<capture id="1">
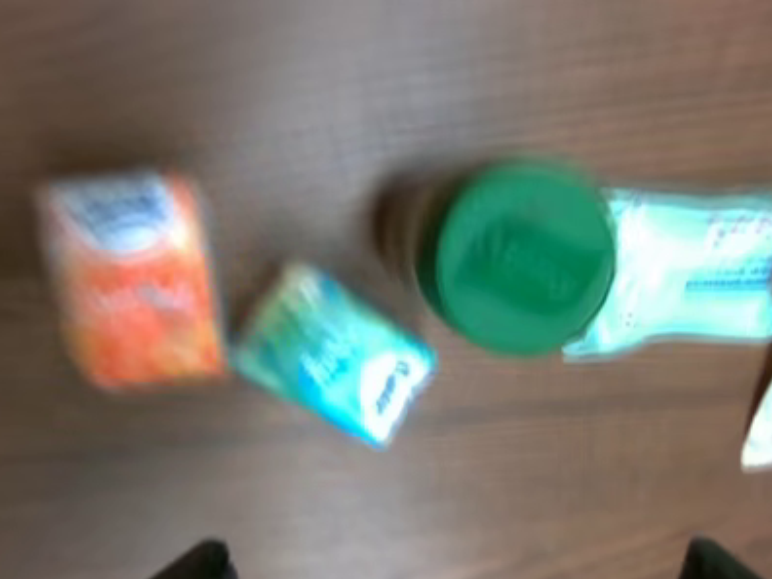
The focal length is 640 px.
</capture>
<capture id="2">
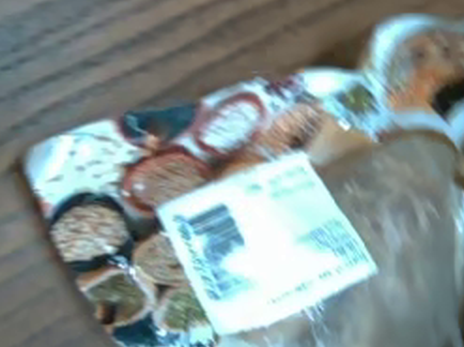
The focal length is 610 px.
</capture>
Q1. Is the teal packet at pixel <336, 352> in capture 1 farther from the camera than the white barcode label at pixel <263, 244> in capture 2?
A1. yes

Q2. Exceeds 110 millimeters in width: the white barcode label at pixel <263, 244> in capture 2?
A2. no

